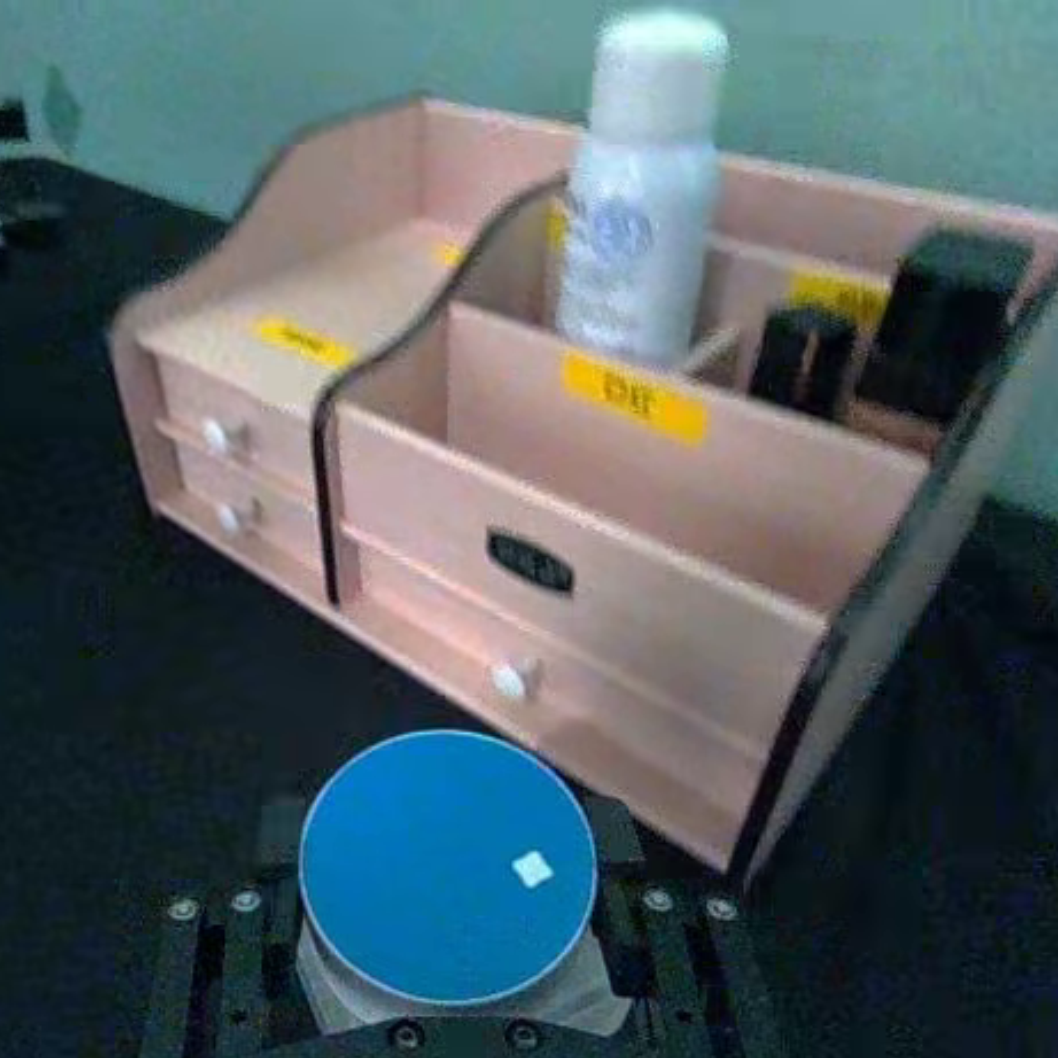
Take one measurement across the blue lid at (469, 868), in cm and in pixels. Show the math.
Real size ~ 4.5 cm
Opposite edges: (301, 868), (595, 868)
Size in the image = 595 - 301 = 294 px
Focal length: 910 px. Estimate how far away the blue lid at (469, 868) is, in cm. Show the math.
Depth = focal length * real size / size in the image = 910 * 4.5 / 294 = 13.9 cm
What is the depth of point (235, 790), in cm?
28.6
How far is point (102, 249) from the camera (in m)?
0.654
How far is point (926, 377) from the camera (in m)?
0.239
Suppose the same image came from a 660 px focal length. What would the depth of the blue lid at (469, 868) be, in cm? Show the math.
Depth = focal length * real size / size in the image = 660 * 4.5 / 294 = 10.1 cm
